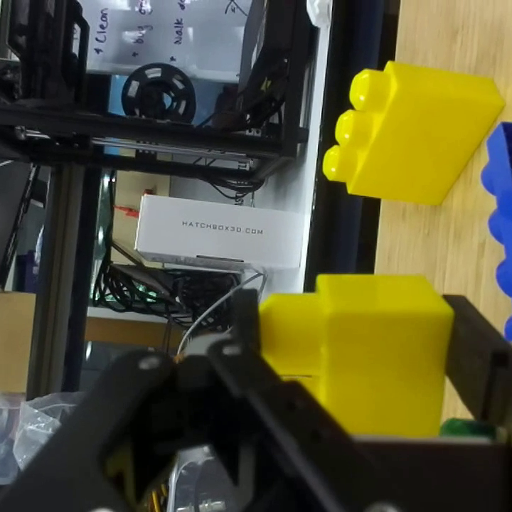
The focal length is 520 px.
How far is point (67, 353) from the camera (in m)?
1.222
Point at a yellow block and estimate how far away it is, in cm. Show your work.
Pixel: (411, 134)
Edges: (402, 200), (425, 67)
Apparent span = √((425 − 402)² + (200 − 67)²) = 135 px
Real span ≈ 10.3 cm
Distance from the camera = focal length × real span ÷ apparent span = 520 × 10.3 ÷ 135 = 39.7 cm
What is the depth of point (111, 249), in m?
1.240
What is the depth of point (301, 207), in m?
0.739
